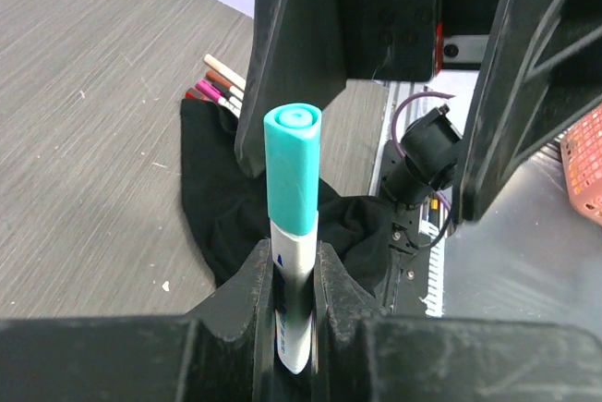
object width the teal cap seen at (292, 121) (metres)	0.012
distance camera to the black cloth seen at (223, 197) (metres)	0.469
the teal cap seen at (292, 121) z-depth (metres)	0.080
